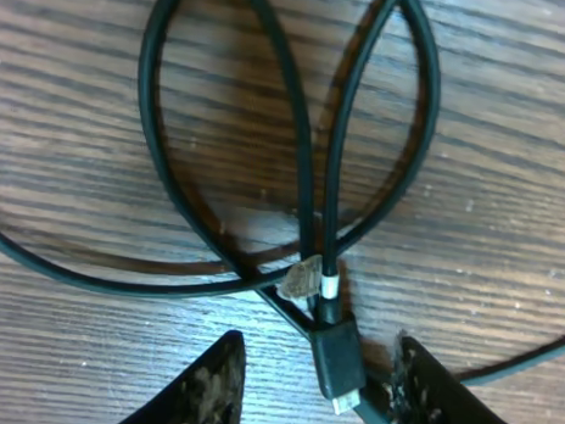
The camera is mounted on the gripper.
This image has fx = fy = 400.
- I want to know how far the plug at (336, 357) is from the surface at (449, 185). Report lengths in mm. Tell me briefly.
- As the crow flies, the plug at (336, 357) to the surface at (449, 185) is 57 millimeters.
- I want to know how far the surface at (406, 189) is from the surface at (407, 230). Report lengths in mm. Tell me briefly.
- As the crow flies, the surface at (406, 189) to the surface at (407, 230) is 12 millimeters.
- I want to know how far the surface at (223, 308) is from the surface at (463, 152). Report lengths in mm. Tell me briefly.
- As the crow flies, the surface at (223, 308) to the surface at (463, 152) is 77 millimeters.
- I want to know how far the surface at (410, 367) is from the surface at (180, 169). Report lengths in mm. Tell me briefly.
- As the crow flies, the surface at (410, 367) to the surface at (180, 169) is 69 millimeters.
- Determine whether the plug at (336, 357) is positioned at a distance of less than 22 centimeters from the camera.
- yep
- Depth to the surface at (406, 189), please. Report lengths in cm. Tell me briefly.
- The surface at (406, 189) sits 9.8 centimeters from the camera.
